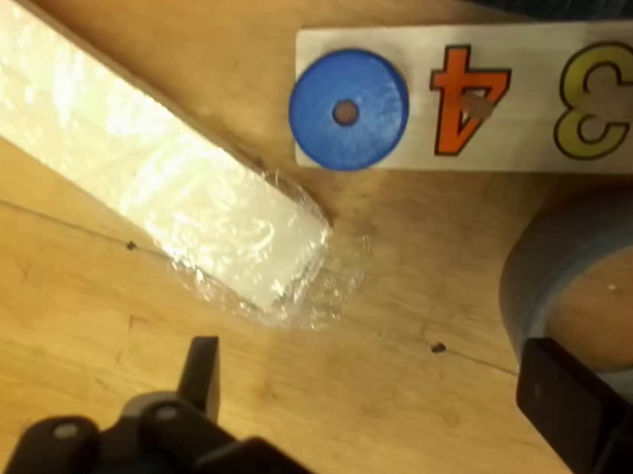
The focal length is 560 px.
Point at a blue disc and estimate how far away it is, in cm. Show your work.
Location: (353, 75)
Edge pixels: (349, 49), (349, 170)
Size in pixels = 170 − 49 = 121 px
Physical size ≈ 3.8 cm
Depth = focal length × physical size / size in pixels = 560 × 3.8 / 121 = 17.6 cm
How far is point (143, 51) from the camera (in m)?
0.244
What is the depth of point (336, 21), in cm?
22.3
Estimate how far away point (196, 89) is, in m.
0.245
